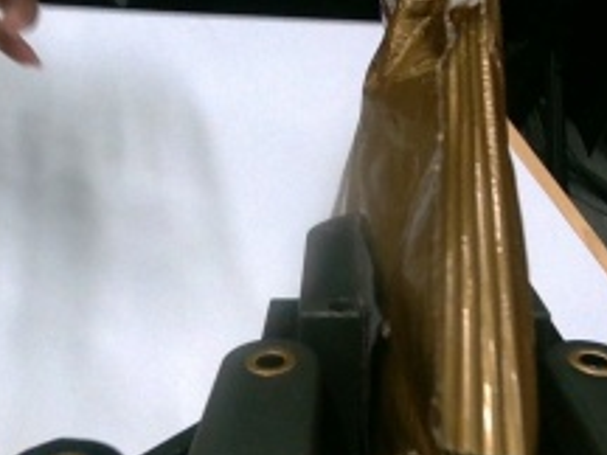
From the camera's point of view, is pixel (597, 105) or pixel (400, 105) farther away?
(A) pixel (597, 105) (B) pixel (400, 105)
(A)
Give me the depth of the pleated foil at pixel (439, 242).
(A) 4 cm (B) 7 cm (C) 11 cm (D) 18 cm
(B)
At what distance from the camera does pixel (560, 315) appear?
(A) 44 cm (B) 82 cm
(A)
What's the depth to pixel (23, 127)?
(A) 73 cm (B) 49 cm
(B)
